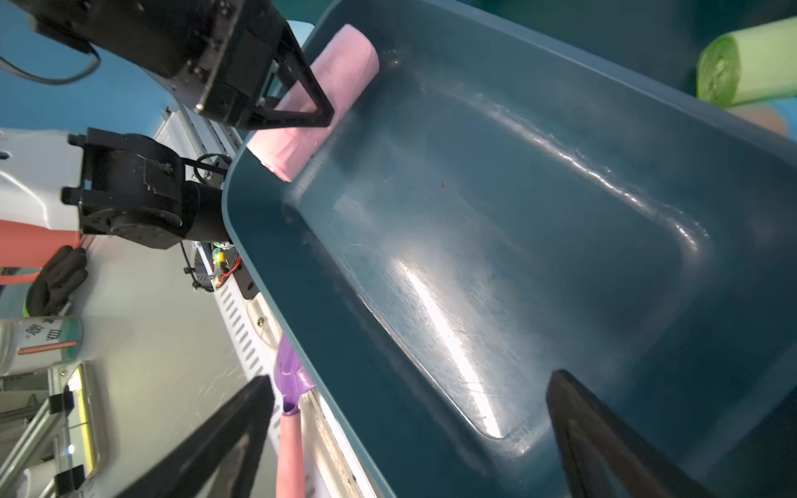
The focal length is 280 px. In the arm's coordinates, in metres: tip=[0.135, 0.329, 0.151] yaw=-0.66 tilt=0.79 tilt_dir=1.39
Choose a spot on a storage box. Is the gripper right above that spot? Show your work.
Storage box: at (517, 258)
Going straight down, the gripper lands at: (481, 346)
Gap right in the image ≈ 0.031 m
Gap up in the image ≈ 0.062 m
Image right, in the arm's axes = (cos(yaw), sin(yaw)) = (cos(-0.66), sin(-0.66)) = (0.790, -0.613)
Image up, in the arm's axes = (-sin(yaw), cos(yaw)) = (0.613, 0.790)
Move = gap right · image right + gap up · image up = 0.031 · (0.790, -0.613) + 0.062 · (0.613, 0.790) = (0.062, 0.030) m
New position = tip + move = (0.135, 0.329) + (0.062, 0.030) = (0.197, 0.359) m
Distance to move = √(0.062² + 0.030²) = 0.069 m
Lined up (within 0.02 m)? 0.069 ≥ 0.02, so no
